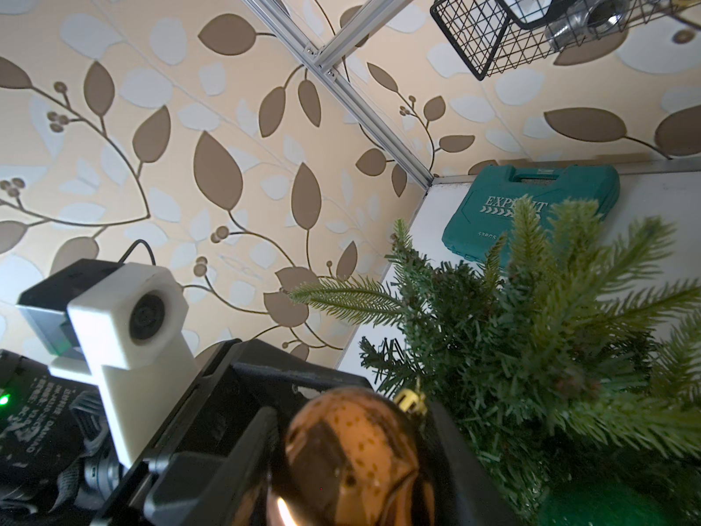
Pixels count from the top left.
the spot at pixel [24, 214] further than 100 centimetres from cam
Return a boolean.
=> False
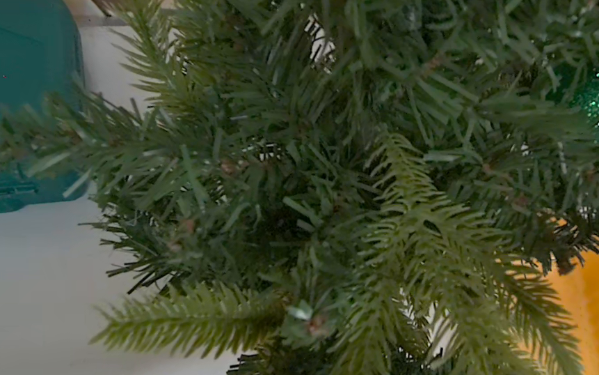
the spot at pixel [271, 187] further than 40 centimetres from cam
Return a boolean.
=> False
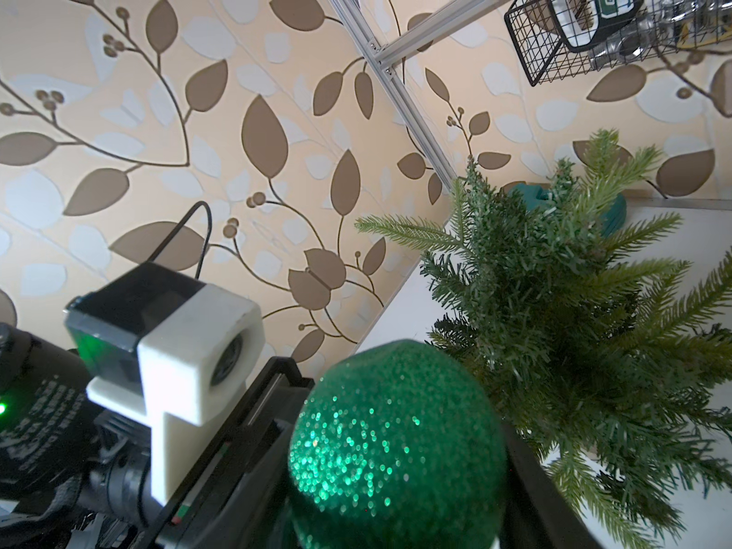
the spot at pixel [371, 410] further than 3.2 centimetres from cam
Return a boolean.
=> True
